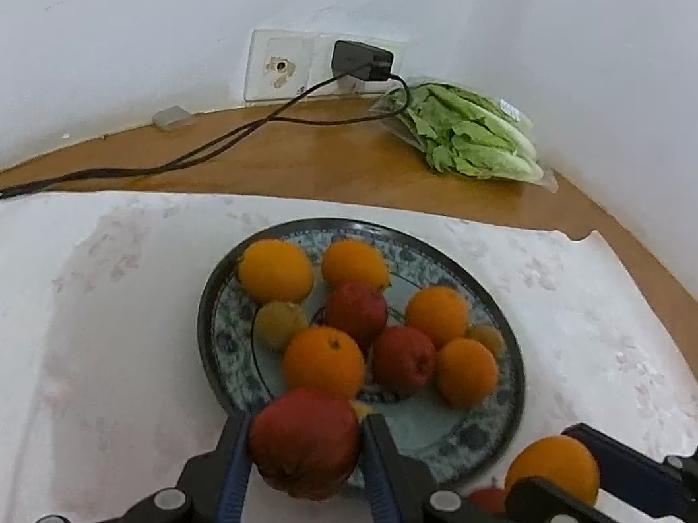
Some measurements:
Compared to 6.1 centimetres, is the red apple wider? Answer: Nope
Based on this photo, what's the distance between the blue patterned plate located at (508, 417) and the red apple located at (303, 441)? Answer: 13.0 centimetres
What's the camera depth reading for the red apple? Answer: 10.2 centimetres
